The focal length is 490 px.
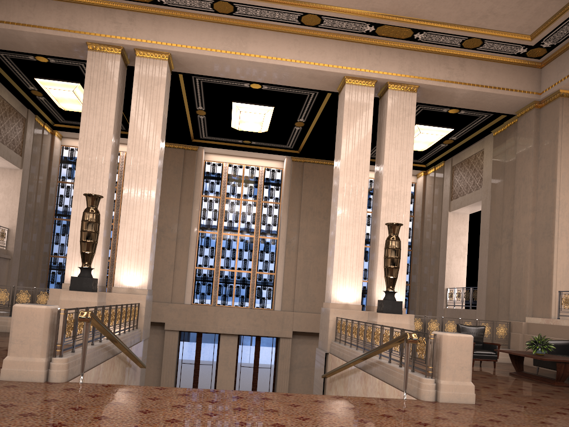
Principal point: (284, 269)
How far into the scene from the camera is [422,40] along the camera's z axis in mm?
11240

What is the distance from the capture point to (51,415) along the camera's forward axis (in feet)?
12.9

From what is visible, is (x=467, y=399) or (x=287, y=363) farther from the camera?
(x=287, y=363)

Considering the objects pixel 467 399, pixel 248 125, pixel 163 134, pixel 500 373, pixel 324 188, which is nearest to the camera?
pixel 467 399

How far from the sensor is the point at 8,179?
1488cm

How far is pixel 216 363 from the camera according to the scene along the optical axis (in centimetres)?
1750

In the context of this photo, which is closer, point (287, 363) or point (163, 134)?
point (163, 134)

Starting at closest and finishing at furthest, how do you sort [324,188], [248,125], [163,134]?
[163,134] < [248,125] < [324,188]

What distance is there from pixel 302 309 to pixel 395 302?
8.19m

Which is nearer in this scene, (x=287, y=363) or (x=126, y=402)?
(x=126, y=402)

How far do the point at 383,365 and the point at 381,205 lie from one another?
5.06 m

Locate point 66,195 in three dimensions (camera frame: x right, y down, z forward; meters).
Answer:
(-7.80, -2.64, 17.55)

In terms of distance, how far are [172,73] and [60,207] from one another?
8107mm

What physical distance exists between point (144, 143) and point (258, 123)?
4.88 metres

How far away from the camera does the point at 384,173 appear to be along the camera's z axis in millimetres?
11387

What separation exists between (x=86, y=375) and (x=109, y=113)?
6.72 metres

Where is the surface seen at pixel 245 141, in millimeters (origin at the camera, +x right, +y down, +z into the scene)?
(-1370, -4482, 17120)

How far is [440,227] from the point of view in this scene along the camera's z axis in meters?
17.1

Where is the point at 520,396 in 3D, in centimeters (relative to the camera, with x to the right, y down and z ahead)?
(319, 171, 661)

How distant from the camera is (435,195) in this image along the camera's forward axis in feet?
58.1

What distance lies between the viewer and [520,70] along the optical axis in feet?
38.7

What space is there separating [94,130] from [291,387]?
1118 cm

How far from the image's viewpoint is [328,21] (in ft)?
35.3
